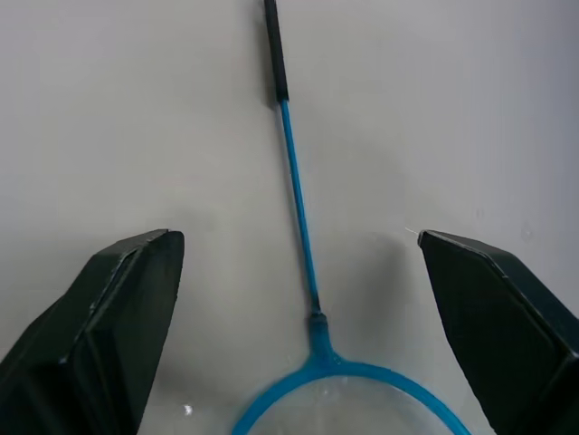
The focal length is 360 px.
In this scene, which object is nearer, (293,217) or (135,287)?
(135,287)

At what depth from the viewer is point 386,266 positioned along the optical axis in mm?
108

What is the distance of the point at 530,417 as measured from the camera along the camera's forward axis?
6.1 cm

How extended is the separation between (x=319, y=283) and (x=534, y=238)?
2.91 inches

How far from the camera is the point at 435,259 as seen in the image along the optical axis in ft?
0.31

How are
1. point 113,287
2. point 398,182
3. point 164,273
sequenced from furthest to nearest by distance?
point 398,182 > point 164,273 > point 113,287

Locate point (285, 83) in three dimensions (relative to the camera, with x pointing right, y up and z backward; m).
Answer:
(-0.001, 0.041, -0.111)

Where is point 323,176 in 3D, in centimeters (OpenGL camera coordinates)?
(1.1, 1.2, -11.3)

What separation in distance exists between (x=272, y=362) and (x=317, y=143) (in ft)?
0.22

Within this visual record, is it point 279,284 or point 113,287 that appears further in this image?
point 279,284

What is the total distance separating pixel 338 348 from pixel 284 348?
0.02 meters

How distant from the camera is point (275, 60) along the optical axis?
11.1 cm

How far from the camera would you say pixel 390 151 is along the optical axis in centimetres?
11.5

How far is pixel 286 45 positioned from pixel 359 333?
9.3 centimetres

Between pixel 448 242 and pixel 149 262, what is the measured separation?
0.230 feet

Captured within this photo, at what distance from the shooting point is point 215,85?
112 millimetres

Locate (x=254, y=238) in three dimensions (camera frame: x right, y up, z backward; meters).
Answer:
(-0.010, -0.007, -0.107)

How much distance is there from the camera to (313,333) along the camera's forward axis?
10.5cm

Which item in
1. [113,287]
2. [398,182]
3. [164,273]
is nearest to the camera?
[113,287]

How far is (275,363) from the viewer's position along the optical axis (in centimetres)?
10.2

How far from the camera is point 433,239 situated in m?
0.09

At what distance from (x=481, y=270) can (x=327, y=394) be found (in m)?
0.06
